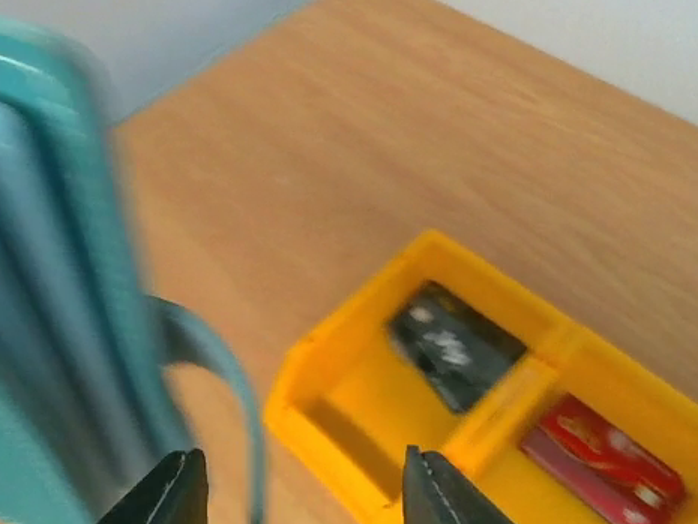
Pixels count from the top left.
Prompt: Which is closest to the camera between the surface at (x=221, y=262) and the surface at (x=530, y=478)?
Response: The surface at (x=530, y=478)

Prompt: If I'm looking through this camera, how far away is the surface at (x=120, y=75)?
Response: Around 67 cm

Prompt: What's the 3D distance the surface at (x=383, y=236) to the surface at (x=338, y=290)?
Response: Around 7 cm

Prompt: Work out whether the surface at (x=62, y=392) or the surface at (x=383, y=236) is the more distant one.
Response: The surface at (x=383, y=236)

